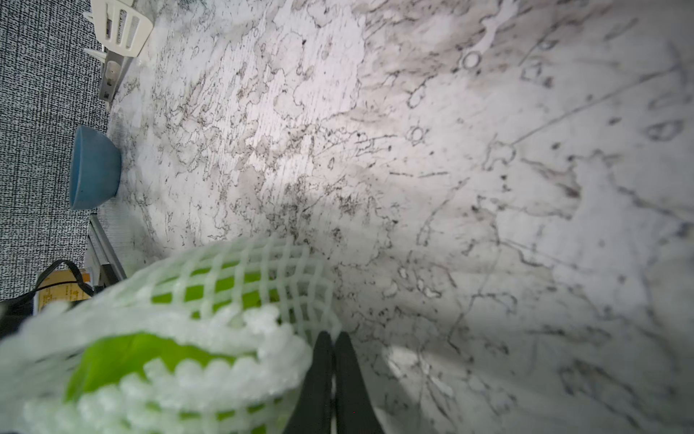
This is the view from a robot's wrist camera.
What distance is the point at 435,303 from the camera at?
I'd say 0.08 m.
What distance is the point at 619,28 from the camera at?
I'd say 0.06 m.
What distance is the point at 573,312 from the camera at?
I'd say 0.06 m.
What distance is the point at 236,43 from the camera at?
I'd say 0.18 m.
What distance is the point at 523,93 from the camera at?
I'd say 0.07 m.
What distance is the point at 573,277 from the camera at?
I'd say 0.06 m.
